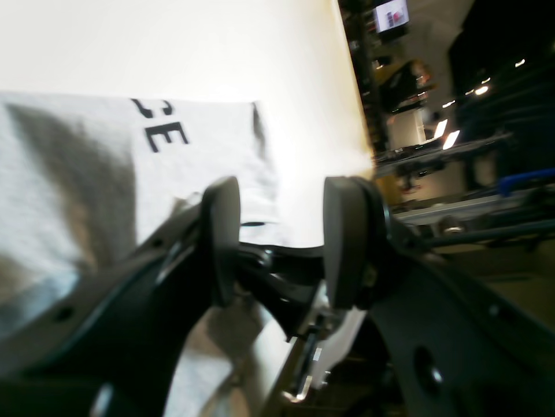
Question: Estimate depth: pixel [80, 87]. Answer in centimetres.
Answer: About 18.7 centimetres.

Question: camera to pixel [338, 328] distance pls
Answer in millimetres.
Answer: About 221 millimetres.

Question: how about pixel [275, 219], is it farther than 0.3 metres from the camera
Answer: Yes.

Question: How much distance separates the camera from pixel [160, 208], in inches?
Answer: About 8.8 inches.

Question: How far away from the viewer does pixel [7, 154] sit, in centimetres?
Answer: About 14.8 centimetres.

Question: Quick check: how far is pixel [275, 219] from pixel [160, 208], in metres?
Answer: About 0.158 metres.

